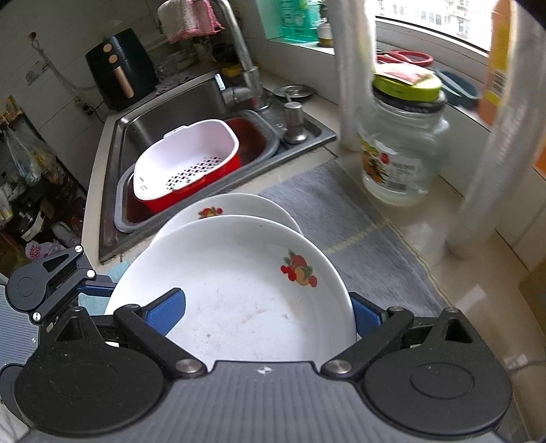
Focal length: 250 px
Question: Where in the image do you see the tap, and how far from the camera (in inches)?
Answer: [242, 58], 16.2 inches

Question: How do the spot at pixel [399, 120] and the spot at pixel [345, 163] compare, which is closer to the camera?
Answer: spot at pixel [399, 120]

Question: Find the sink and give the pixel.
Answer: [191, 102]

